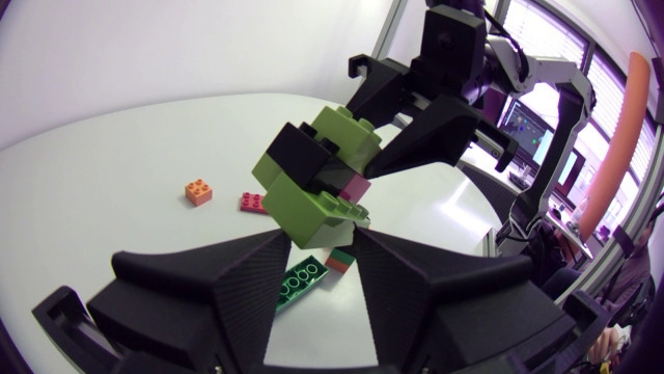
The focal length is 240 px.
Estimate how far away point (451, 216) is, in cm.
52.1
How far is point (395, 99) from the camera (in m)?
0.175
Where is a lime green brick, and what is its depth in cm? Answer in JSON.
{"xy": [349, 133], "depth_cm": 11.2}
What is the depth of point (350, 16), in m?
0.977
